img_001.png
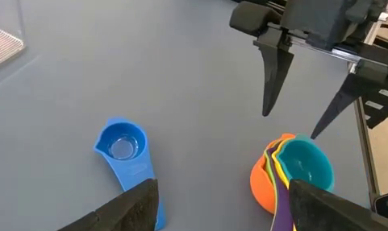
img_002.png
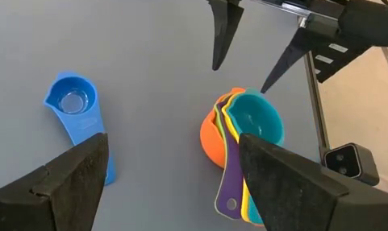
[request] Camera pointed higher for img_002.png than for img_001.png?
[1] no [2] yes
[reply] 1
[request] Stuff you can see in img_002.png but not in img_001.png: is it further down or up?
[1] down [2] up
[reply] 1
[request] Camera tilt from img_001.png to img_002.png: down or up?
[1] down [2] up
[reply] 1
